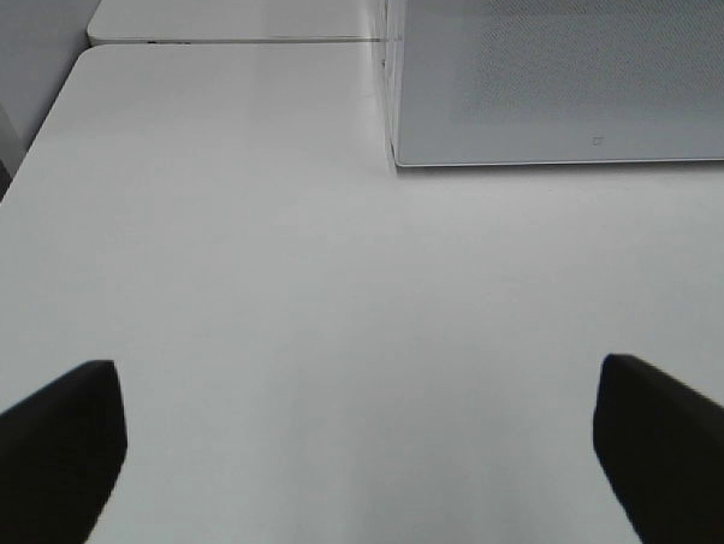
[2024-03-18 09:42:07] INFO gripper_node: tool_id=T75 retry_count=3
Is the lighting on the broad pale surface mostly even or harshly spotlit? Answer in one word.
Even
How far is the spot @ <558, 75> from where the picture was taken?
17.6 inches.
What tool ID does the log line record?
The log line records the tool ID as T75.
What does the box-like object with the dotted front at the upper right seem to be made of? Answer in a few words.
Possibly metal, glass or plastic
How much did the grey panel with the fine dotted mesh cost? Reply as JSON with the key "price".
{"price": "can't tell from the photo"}
